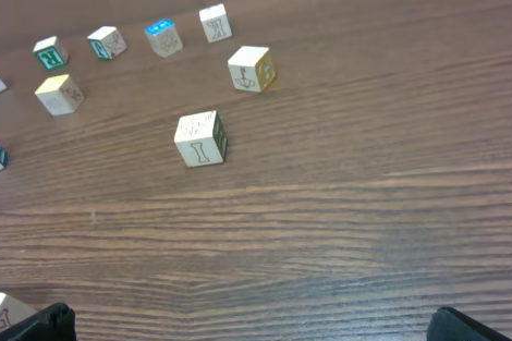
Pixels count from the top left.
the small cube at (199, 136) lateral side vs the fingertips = left
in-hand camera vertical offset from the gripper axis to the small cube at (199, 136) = up by 0.2 cm
